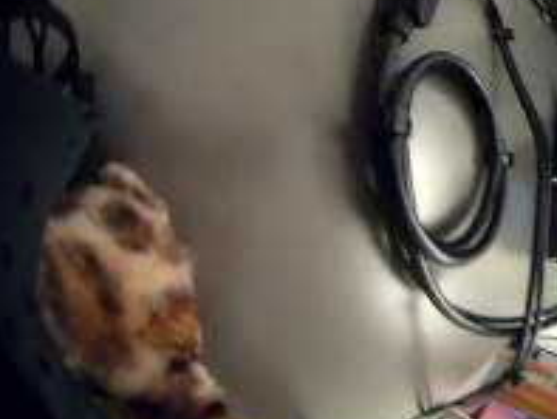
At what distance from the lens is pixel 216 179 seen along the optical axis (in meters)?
0.069

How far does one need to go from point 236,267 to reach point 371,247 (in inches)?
1.97

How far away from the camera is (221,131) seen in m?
0.066

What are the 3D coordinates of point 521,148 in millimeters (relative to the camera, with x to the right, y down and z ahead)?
(150, -26, 73)

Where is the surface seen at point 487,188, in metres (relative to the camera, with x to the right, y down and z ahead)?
(0.107, -0.003, 0.077)

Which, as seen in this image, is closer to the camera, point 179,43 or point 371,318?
point 179,43

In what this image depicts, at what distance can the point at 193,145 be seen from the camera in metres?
0.066

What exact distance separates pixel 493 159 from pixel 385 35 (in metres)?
0.089

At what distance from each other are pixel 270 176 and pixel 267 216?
13 millimetres

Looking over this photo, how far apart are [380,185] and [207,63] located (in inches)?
2.89

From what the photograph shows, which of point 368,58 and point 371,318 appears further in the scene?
point 371,318

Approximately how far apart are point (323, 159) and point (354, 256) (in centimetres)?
3.8

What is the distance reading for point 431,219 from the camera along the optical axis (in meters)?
0.082

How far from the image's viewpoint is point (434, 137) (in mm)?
75

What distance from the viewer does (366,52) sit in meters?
0.061

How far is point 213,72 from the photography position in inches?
2.40

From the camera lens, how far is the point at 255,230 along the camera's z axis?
0.238ft

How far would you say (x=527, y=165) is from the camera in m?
0.075

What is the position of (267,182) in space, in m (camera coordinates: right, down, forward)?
(-0.004, -0.008, 0.069)

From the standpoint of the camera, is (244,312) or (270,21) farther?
(244,312)

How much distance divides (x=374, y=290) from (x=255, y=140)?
0.247 ft
